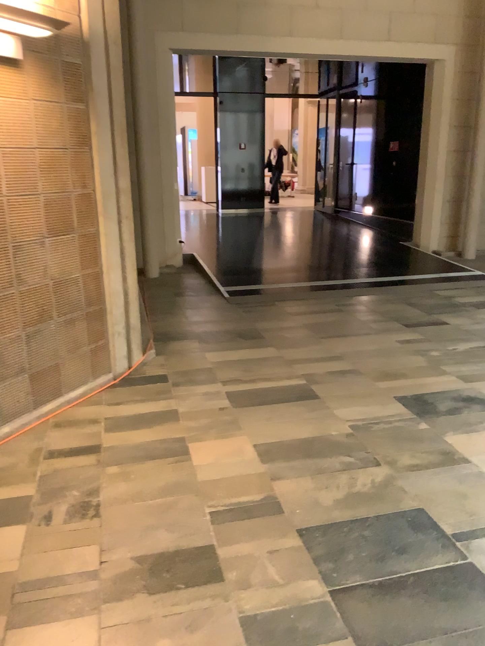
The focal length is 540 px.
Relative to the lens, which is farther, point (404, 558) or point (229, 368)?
point (229, 368)

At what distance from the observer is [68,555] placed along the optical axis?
2.13 meters

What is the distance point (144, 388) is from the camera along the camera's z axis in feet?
12.1

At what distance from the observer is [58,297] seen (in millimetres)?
3285

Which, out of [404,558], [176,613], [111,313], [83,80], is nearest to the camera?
[176,613]

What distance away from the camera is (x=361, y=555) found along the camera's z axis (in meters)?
2.10

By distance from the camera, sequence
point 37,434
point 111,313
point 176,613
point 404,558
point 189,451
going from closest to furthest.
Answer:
point 176,613 → point 404,558 → point 189,451 → point 37,434 → point 111,313

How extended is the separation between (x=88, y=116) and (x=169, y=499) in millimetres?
2377

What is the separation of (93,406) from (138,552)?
4.71 feet

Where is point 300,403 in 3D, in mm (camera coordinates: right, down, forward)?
(366, 530, 3449)

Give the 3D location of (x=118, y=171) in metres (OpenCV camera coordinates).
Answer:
(-0.85, -1.02, 3.68)

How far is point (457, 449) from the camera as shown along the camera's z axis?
285cm

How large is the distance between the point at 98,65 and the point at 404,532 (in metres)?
3.12

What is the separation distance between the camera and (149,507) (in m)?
2.42

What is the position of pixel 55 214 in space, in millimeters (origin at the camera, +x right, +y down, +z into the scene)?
(-1111, -631, 3180)

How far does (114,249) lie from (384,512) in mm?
2445

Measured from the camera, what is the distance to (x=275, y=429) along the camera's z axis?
3.12 meters

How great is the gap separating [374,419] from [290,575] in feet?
4.64

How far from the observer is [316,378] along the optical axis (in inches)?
151

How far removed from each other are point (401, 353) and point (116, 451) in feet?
8.03

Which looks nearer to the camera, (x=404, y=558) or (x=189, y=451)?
(x=404, y=558)

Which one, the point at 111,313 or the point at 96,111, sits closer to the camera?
the point at 96,111

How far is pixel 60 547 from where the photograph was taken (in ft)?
7.12
